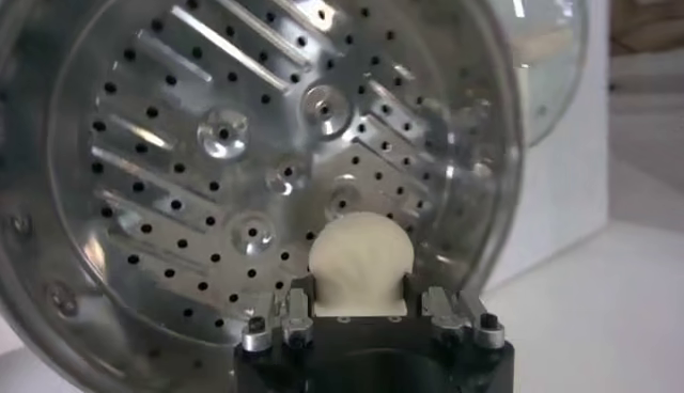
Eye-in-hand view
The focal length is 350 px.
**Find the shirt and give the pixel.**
No shirt visible

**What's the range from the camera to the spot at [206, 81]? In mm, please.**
221mm

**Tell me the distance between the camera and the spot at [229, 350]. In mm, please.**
263mm

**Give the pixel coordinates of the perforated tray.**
[215, 160]

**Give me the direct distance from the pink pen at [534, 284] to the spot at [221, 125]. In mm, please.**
Not in the image

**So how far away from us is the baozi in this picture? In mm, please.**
231mm

